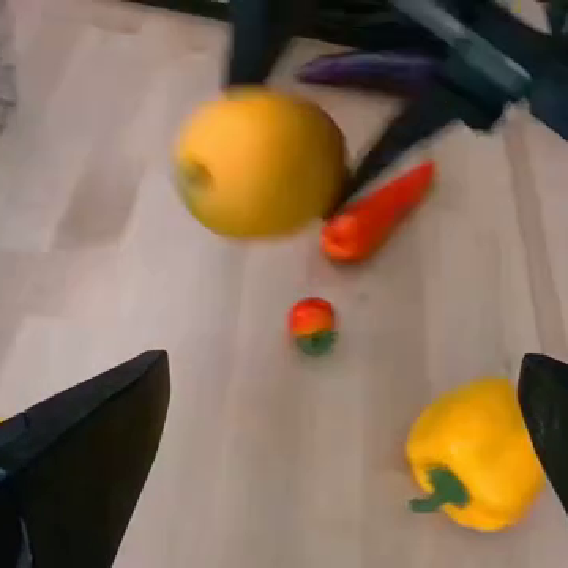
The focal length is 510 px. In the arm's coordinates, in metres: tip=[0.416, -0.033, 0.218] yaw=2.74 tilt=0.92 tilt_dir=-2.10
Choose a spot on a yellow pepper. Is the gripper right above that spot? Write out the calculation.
Yellow pepper: at (470, 455)
Where the gripper would land: (253, 525)
Offset right in the image ≈ 0.109 m
Offset up in the image ≈ 0.028 m
Image right, in the arm's axes = (cos(yaw), sin(yaw)) = (cos(2.74), sin(2.74)) = (-0.920, 0.391)
Image up, in the arm's axes = (-sin(yaw), cos(yaw)) = (-0.391, -0.920)
Move = offset right × image right + offset up × image up = 0.109 × (-0.920, 0.391) + 0.028 × (-0.391, -0.920) = (-0.111, 0.017) m
New position = tip + move = (0.416, -0.033) + (-0.111, 0.017) = (0.305, -0.016) m
Length of the move = √((-0.111)² + 0.017²) = 0.112 m
Lined up (within 0.02 m)? 0.112 ≥ 0.02, so no
